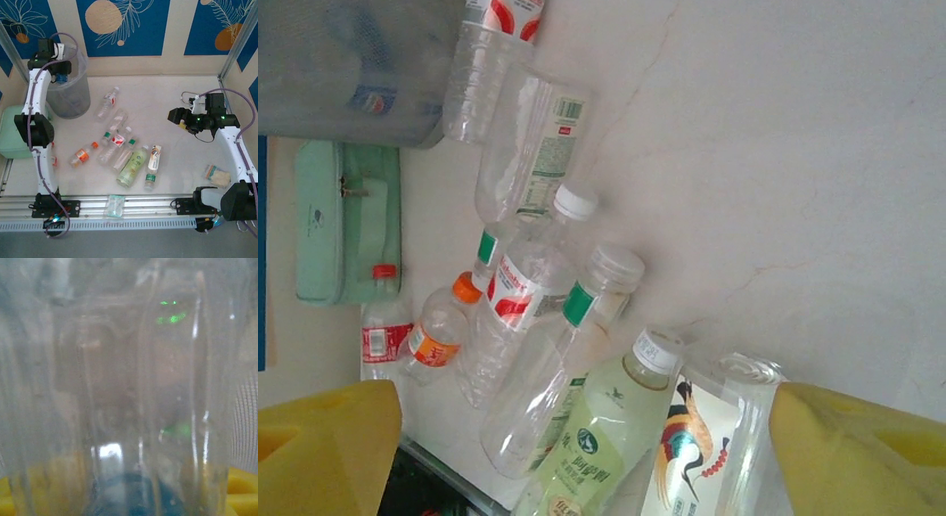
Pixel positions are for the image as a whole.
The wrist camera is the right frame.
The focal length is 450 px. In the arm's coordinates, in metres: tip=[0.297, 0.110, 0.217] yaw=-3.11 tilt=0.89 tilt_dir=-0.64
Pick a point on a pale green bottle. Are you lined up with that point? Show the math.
Pale green bottle: pixel (609, 424)
Spot straight below the gripper: (850, 316)
Gap right in the image ≈ -0.121 m
Gap up in the image ≈ -0.074 m
Image right, in the arm's axes = (cos(yaw), sin(yaw)) = (cos(-3.11), sin(-3.11)) = (-1.000, -0.032)
Image up, in the arm's axes = (-sin(yaw), cos(yaw)) = (0.032, -1.000)
Move = gap right × image right + gap up × image up = -0.121 × (-1.000, -0.032) + (-0.074) × (0.032, -1.000) = (0.119, 0.078) m
Target = tip + move = (0.297, 0.110) + (0.119, 0.078) = (0.416, 0.188) m
Distance to move = √(0.119² + 0.078²) = 0.142 m
Lined up (within 0.02 m)? 0.142 ≥ 0.02, so no
